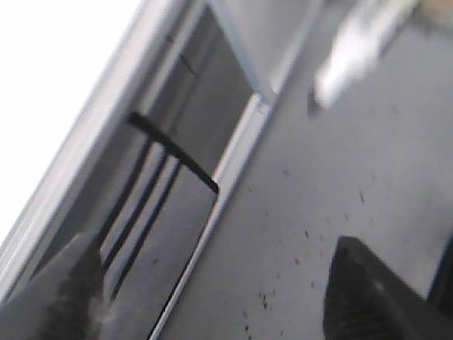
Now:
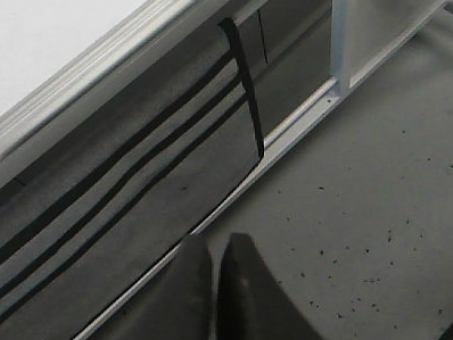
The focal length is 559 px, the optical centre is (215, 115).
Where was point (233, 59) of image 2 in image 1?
[155, 142]
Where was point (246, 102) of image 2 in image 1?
[182, 166]
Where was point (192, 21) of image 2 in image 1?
[98, 147]
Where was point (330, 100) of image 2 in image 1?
[262, 111]
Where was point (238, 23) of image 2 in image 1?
[144, 114]
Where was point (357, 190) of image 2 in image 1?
[318, 163]
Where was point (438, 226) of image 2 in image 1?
[401, 170]
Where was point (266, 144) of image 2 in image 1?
[217, 179]
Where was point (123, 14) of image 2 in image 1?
[27, 187]
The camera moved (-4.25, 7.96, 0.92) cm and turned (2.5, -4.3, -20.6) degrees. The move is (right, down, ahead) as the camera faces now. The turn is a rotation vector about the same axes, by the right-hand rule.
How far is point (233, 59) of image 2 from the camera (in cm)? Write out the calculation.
Same point in image 1: (155, 142)
Lens distortion: small
With the camera's turn undone = (155, 142) rotated by (-2.5, 4.3, 20.6) degrees = (186, 150)
Shift in y = 150 - 59 = 91 px
Pixels from centre = 150 - 115 = 35 px
Depth = (focal length · move down - pixels from centre · move ahead) / shift = (559 · 7.96 - 35 · 0.92) / 91 = (4449.64 - 32.2) / 91 = 4417.44 / 91 = 48.5 cm
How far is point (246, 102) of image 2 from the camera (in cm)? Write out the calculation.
Same point in image 1: (182, 166)
Lens distortion: small
With the camera's turn undone = (182, 166) rotated by (-2.5, 4.3, 20.6) degrees = (203, 183)
Shift in y = 183 - 102 = 81 px
Pixels from centre = 183 - 115 = 68 px
Depth = (focal length · move down - pixels from centre · move ahead) / shift = (559 · 7.96 - 68 · 0.92) / 81 = (4449.64 - 62.56) / 81 = 4387.08 / 81 = 54.2 cm
